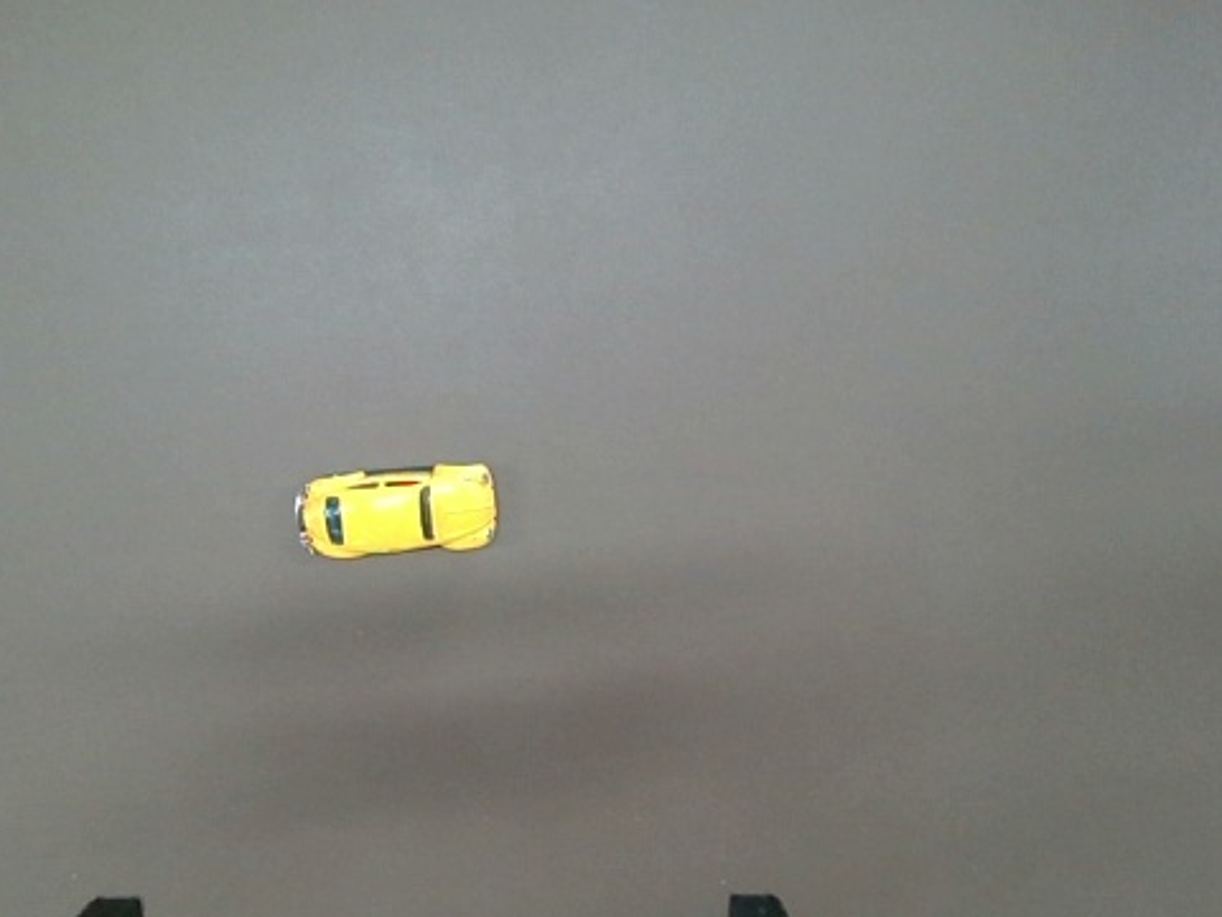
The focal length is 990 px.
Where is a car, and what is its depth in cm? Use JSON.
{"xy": [372, 513], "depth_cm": 53.3}
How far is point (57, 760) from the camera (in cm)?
57.6
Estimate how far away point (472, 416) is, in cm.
55.3
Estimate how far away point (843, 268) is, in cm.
54.8
